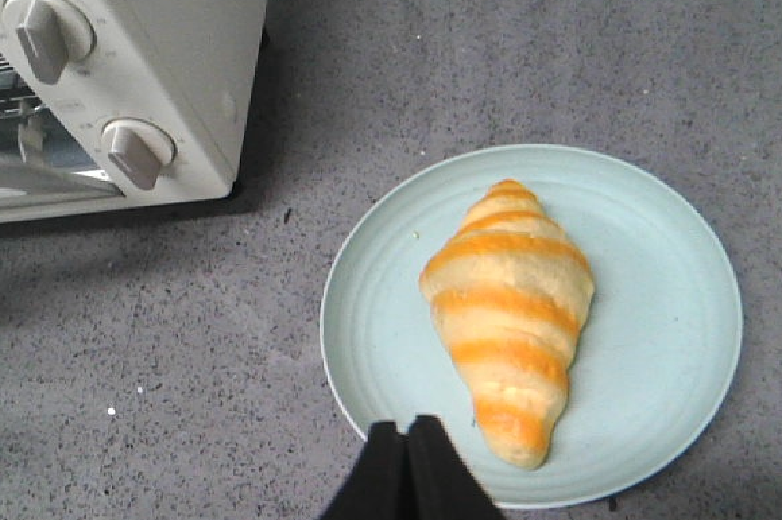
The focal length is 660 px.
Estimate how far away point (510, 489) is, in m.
0.295
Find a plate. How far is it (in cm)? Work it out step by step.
Position in the image: (653, 371)
Edges: (355, 229), (716, 411)
Size in the image = sqrt((716 - 355)**2 + (411 - 229)**2) = 404 px
Actual size ~ 20.0 cm
Distance from the camera = focal length * actual size / size in the image = 660 * 20.0 / 404 = 32.7 cm
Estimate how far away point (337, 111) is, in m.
0.458
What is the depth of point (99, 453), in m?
0.353
